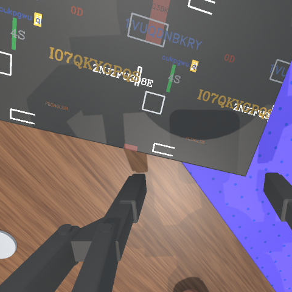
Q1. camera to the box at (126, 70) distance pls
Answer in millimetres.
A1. 100

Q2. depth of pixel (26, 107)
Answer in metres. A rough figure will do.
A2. 0.11

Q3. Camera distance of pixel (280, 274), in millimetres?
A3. 166

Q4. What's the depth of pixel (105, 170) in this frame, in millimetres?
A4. 148

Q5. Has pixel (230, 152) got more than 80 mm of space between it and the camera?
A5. Yep

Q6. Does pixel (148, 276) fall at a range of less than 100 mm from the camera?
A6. Nope

